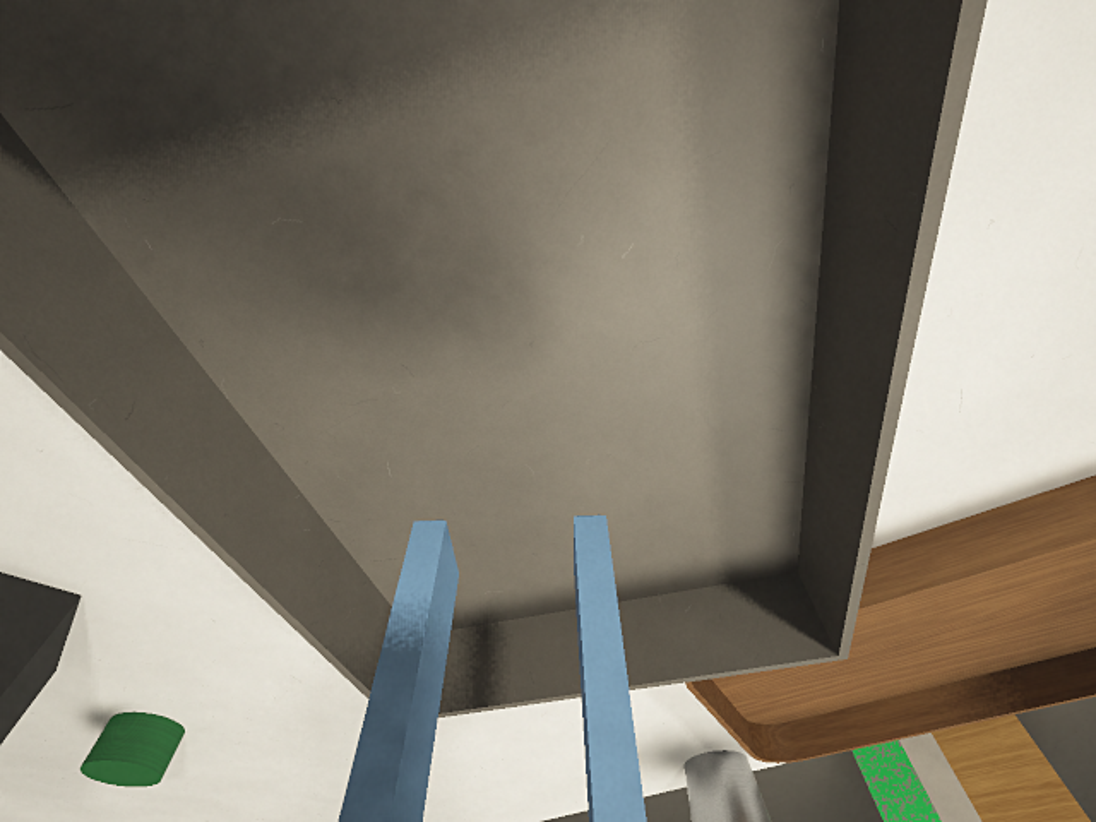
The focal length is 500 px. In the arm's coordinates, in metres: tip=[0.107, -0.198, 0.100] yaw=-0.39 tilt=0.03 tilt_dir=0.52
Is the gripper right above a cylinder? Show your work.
Cylinder: at (134, 750)
Where the gripper would land: (518, 389)
Gap right in the image ≈ -0.230 m
Gap up in the image ≈ -0.221 m
Image right, in the arm's axes = (cos(yaw), sin(yaw)) = (cos(-0.39), sin(-0.39)) = (0.925, -0.380)
Image up, in the arm's axes = (-sin(yaw), cos(yaw)) = (0.380, 0.925)
Move = gap right × image right + gap up × image up = -0.230 × (0.925, -0.380) + (-0.221) × (0.380, 0.925) = (-0.297, -0.117) m
Goal = tip + move = (0.107, -0.198) + (-0.297, -0.117) = (-0.190, -0.315) m
Distance to move = √((-0.297)² + (-0.117)²) = 0.319 m
Lined up (within 0.02 m)? 0.319 ≥ 0.02, so no
